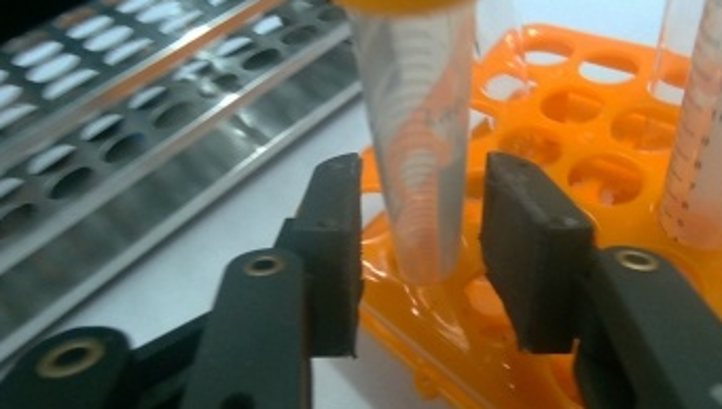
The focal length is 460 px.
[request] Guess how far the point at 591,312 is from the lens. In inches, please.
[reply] 2.6 in
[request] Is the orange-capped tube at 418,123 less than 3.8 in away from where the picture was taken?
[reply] yes
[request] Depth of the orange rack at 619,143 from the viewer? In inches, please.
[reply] 4.8 in
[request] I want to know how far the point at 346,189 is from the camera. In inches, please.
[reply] 3.4 in
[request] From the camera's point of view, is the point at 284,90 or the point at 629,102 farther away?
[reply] the point at 284,90
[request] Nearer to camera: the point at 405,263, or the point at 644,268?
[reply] the point at 644,268
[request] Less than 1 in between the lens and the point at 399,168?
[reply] no
